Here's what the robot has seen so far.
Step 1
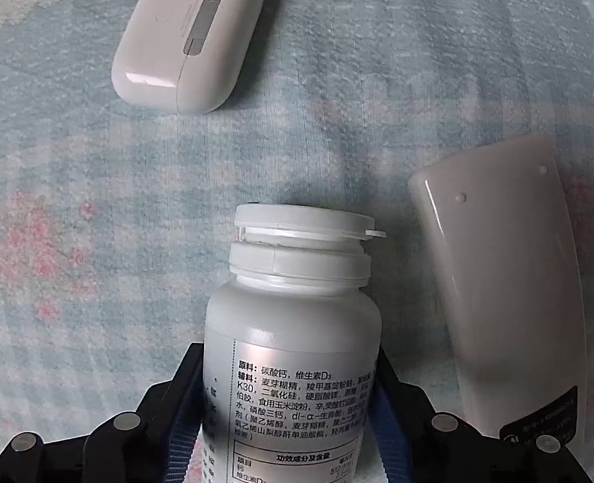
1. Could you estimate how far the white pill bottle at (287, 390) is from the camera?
2.9 inches
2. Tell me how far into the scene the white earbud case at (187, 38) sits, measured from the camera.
3.5 inches
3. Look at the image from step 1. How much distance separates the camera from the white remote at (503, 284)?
3.8 inches
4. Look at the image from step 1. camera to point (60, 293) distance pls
4.3 inches
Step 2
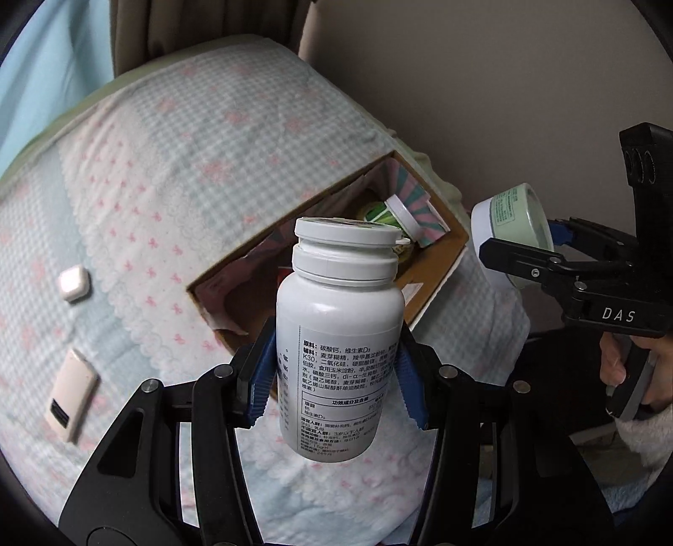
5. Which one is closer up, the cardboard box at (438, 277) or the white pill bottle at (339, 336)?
the white pill bottle
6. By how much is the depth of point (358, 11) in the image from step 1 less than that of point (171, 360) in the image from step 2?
6.0 inches
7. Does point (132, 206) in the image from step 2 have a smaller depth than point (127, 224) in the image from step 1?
no
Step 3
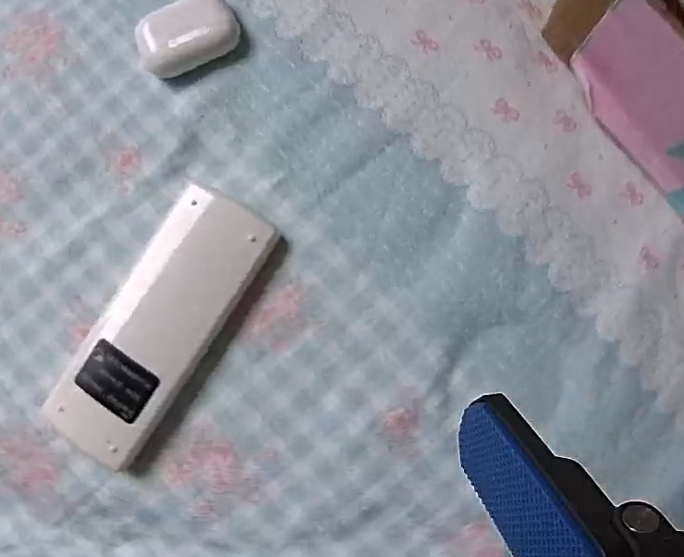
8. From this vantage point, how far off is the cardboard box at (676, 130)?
10.6 inches
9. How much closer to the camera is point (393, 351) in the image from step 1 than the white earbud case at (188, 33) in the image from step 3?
6.9 inches
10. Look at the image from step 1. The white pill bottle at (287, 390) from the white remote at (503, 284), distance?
2.8 inches
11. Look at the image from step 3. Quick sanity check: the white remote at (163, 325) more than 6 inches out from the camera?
yes
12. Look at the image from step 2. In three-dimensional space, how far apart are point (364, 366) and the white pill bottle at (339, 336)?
0.6 inches
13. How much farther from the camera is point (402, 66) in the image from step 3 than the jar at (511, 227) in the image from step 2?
6.9 inches
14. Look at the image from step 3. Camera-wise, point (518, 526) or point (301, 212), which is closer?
point (518, 526)
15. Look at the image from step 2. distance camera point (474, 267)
17.6 inches
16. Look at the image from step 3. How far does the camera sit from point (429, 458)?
11.4 inches
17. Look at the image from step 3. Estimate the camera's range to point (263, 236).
11.2 inches
